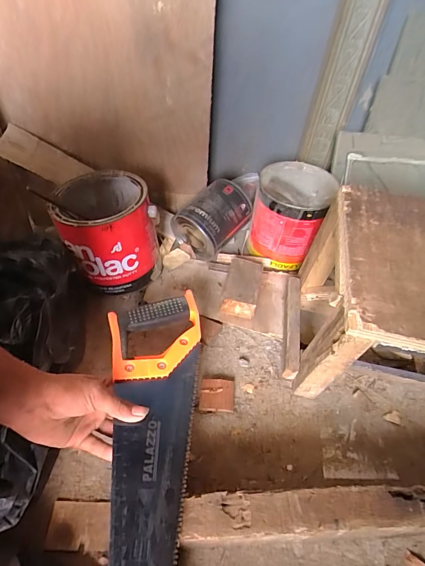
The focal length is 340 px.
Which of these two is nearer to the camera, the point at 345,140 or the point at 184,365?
the point at 184,365

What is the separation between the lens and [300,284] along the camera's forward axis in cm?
57.7

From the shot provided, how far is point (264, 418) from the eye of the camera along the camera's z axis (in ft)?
1.586

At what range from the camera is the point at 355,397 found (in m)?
0.518

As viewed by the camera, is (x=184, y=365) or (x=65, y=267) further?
(x=65, y=267)

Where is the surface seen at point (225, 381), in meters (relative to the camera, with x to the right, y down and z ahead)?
(0.019, 0.145, 0.505)

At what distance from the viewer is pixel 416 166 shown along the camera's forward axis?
2.292 feet

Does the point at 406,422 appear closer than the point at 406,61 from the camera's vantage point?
Yes

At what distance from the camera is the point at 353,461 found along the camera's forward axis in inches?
17.73

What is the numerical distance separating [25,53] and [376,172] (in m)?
0.668

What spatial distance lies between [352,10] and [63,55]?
0.493 m

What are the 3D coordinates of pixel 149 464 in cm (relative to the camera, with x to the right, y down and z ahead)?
(-6.5, 18.6, 35.3)

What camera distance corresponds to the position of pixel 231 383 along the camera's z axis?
0.506 meters

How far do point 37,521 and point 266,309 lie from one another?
433 millimetres

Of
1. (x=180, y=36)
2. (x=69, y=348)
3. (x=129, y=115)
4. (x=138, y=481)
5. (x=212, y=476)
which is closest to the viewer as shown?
(x=138, y=481)

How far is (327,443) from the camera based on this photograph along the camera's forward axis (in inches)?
18.34

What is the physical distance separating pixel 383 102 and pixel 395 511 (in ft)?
2.305

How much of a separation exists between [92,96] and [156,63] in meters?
0.126

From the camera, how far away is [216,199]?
64.5cm

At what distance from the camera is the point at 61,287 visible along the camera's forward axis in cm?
50.6

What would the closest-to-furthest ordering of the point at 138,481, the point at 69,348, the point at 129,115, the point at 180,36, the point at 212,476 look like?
the point at 138,481, the point at 212,476, the point at 69,348, the point at 180,36, the point at 129,115

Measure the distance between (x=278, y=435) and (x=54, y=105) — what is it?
0.651 meters

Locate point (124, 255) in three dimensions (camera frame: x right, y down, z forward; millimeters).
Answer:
(-138, -44, 543)
